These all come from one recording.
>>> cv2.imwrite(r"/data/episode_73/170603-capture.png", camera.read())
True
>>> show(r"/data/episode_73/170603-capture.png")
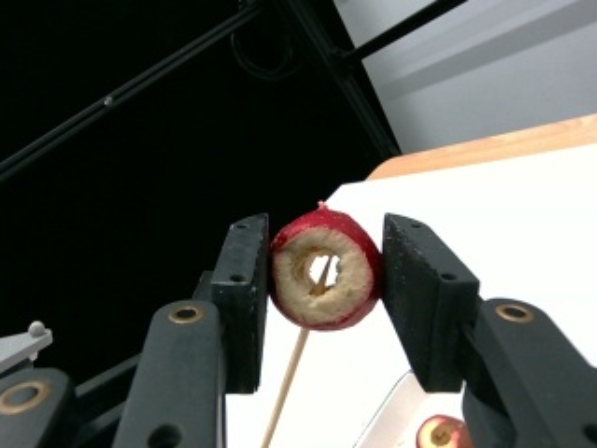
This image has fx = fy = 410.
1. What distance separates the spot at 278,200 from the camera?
Its depth is about 142.6 cm.
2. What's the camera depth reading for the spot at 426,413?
Somewhere near 23.0 cm.
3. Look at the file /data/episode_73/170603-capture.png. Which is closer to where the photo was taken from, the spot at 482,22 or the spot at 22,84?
Pretty sure it's the spot at 22,84.
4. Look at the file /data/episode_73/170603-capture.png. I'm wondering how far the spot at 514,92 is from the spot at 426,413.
The distance is about 148.2 cm.
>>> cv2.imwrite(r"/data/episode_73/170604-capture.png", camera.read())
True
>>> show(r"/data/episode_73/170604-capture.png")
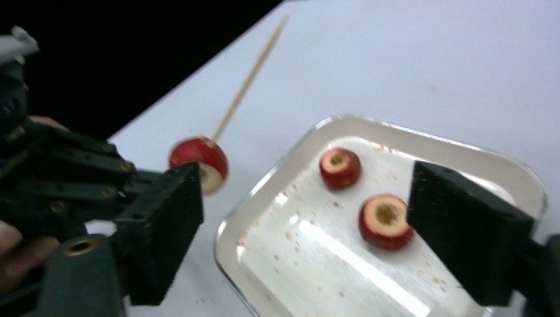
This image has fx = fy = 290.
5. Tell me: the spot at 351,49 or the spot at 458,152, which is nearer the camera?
The spot at 458,152, by the look of it.
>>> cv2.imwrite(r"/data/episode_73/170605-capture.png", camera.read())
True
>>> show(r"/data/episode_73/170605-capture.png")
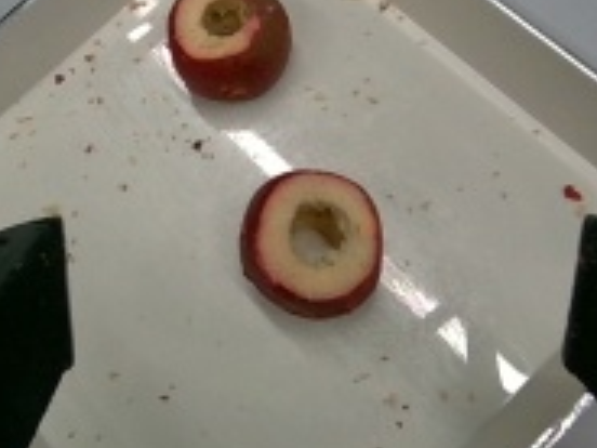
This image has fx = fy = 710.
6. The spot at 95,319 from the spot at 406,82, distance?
approx 9.2 cm
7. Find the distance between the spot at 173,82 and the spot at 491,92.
Best guess: 7.7 cm.
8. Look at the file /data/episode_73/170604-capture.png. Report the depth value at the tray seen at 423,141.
Its depth is about 18.8 cm.
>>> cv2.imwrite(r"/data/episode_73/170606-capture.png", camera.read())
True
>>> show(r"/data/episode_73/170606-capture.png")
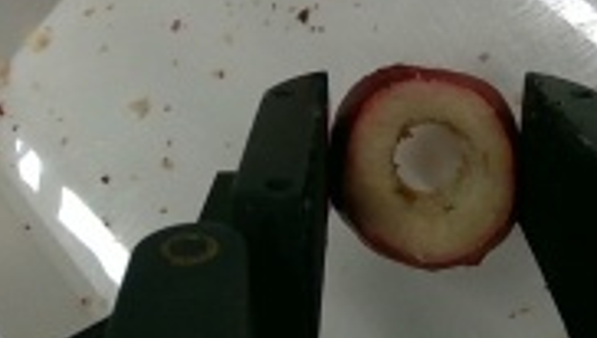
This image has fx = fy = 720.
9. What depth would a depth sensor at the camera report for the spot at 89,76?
It's roughly 15.3 cm from the lens.
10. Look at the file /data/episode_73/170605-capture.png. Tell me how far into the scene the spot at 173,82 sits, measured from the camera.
17.6 cm, roughly.
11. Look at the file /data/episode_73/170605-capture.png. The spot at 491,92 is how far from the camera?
I'd say 16.6 cm.
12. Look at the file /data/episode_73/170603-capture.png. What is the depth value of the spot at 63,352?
It's 109.3 cm away.
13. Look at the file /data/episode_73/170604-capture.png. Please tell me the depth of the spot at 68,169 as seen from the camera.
Roughly 16.7 cm.
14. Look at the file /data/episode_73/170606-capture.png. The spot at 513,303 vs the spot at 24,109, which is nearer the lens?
It's the spot at 513,303.
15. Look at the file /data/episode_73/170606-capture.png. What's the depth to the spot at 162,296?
6.3 cm, roughly.
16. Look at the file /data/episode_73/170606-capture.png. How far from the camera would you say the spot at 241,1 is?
Approximately 14.0 cm.
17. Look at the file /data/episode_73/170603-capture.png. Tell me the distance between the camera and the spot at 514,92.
The camera is 141.9 cm from the spot at 514,92.
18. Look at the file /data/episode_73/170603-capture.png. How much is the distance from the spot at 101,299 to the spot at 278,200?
Approximately 64.0 cm.
